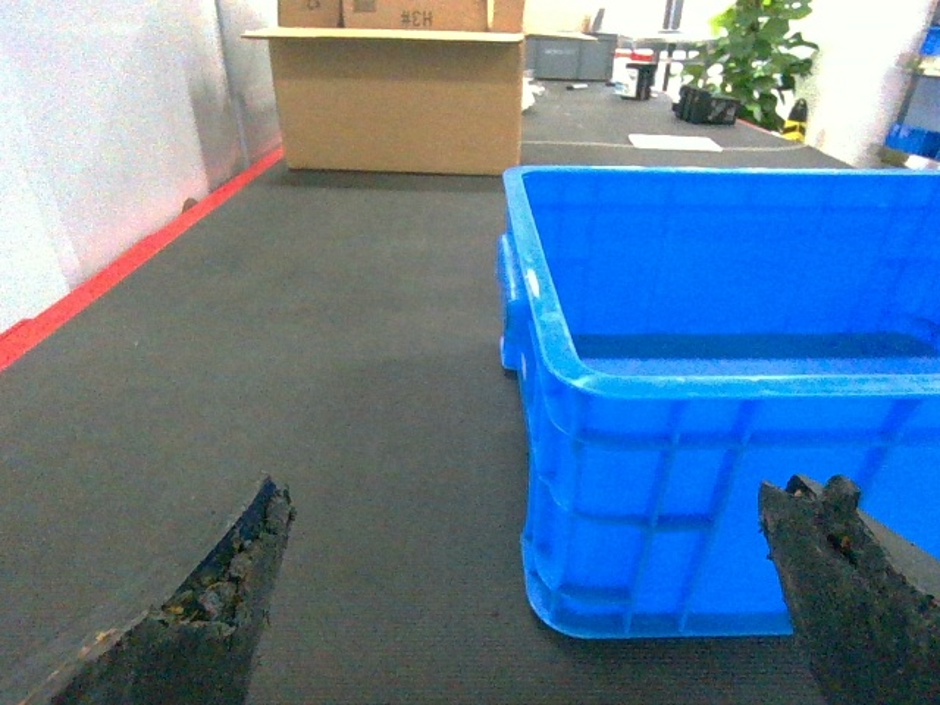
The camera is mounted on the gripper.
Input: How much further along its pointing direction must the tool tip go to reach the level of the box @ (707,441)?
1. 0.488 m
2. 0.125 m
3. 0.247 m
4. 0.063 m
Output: 2.
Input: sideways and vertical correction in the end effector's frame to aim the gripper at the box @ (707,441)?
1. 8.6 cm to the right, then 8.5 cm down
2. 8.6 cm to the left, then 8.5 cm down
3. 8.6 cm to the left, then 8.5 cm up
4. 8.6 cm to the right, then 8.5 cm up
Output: 1.
